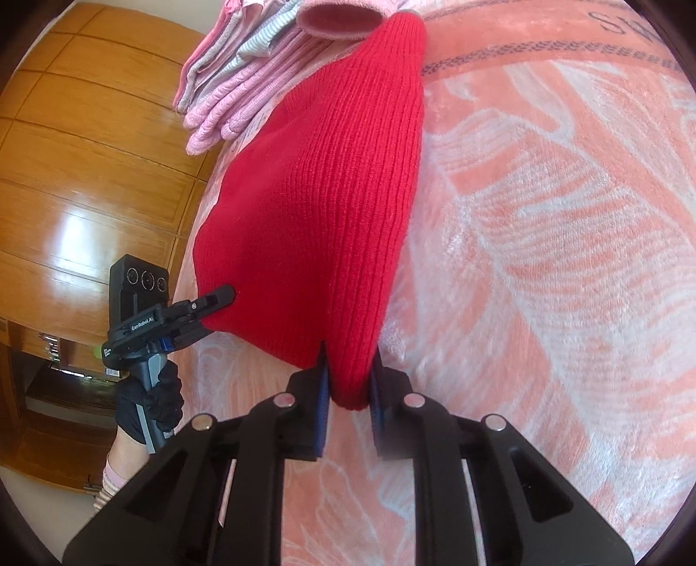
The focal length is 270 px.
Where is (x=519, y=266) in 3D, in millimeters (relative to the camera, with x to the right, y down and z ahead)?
(66, -8, 89)

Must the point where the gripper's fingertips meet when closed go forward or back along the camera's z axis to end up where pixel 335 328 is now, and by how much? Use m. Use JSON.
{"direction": "back", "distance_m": 0.024}

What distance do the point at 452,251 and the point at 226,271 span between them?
0.546 feet

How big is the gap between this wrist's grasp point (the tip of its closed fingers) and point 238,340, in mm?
154

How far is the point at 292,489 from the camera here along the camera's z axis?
14.7cm

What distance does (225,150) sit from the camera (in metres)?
0.543

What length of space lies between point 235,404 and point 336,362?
17.7 centimetres

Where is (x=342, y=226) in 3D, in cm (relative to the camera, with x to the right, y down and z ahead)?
(-0.3, -2.4, 10.7)

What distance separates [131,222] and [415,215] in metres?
1.700

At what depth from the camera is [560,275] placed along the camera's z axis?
0.076m

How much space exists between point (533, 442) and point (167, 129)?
78.00 inches

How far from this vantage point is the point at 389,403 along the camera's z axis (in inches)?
3.08

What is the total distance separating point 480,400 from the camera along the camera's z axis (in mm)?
88

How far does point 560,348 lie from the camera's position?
7.1 centimetres

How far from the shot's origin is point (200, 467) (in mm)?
48

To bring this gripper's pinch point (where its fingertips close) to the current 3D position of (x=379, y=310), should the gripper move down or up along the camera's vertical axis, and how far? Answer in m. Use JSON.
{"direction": "up", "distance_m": 0.027}

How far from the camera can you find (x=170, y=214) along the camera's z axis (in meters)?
1.321

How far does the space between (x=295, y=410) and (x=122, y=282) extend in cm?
23.9

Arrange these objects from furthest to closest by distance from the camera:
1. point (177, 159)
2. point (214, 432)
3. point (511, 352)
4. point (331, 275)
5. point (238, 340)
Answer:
1. point (177, 159)
2. point (238, 340)
3. point (331, 275)
4. point (511, 352)
5. point (214, 432)

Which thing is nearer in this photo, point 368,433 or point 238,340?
point 368,433

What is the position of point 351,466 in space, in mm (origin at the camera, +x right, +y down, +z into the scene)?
(1, 99, 122)

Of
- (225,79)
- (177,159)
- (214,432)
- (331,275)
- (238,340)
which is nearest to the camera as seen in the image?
(214,432)

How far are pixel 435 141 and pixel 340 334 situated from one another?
0.380 ft

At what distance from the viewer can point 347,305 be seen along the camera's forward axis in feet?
0.341

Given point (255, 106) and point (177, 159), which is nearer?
point (255, 106)

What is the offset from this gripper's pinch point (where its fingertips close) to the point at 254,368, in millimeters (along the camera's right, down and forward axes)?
(-81, 32, 76)
